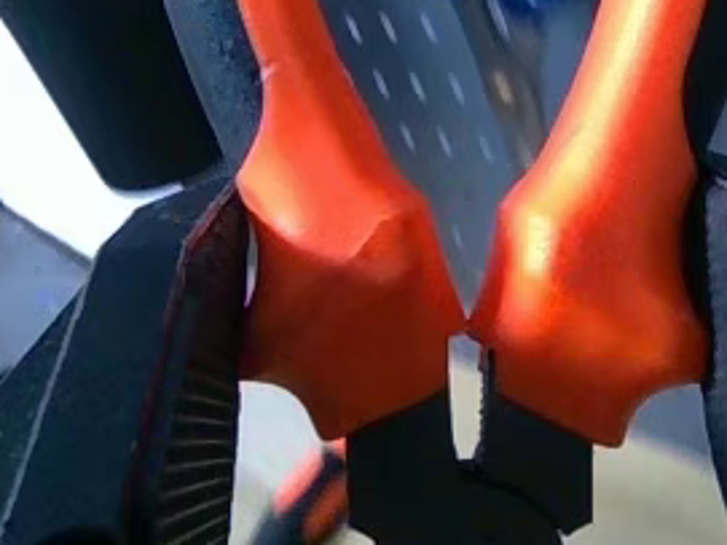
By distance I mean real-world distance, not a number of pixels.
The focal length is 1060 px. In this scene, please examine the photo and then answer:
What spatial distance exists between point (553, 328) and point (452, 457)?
0.01m

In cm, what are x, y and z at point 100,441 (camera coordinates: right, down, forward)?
(-1.6, 1.0, 6.5)

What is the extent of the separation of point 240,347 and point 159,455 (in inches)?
0.98

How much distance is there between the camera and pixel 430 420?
0.09 metres

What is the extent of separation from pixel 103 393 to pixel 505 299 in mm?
35

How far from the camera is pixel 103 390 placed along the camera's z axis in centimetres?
6.8

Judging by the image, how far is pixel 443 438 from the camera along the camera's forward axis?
0.308 ft

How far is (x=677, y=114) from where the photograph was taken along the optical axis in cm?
8.8

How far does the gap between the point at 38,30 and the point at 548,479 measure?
1.055 feet

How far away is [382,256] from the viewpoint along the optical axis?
88 millimetres

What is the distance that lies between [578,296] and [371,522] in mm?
28

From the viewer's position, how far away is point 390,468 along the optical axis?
0.311ft

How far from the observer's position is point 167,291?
2.97 inches

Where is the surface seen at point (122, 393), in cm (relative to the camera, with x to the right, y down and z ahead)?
(-1.5, 0.7, 6.7)

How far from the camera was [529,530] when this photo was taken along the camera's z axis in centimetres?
9.5

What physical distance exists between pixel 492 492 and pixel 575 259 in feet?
0.07

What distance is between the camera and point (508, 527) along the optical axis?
9.5cm

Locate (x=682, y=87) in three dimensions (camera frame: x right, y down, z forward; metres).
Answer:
(0.027, -0.016, 0.088)
